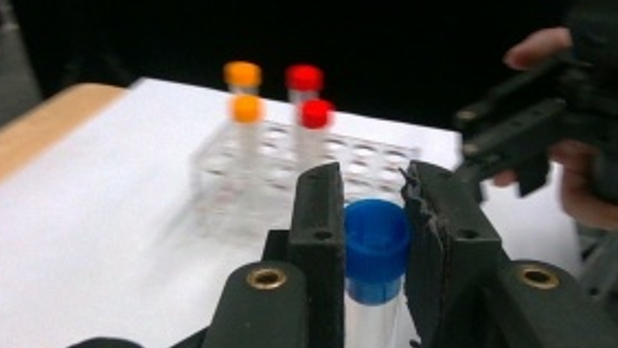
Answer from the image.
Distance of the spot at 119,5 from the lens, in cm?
Its depth is about 130.5 cm.
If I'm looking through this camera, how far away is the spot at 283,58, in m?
1.094 m or so.
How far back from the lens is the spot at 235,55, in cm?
The depth is 117.0 cm.
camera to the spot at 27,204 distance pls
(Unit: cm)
It's 41.0 cm away.
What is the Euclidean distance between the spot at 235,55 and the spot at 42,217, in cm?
Estimated: 83.9 cm.
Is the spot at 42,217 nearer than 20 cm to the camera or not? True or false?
False
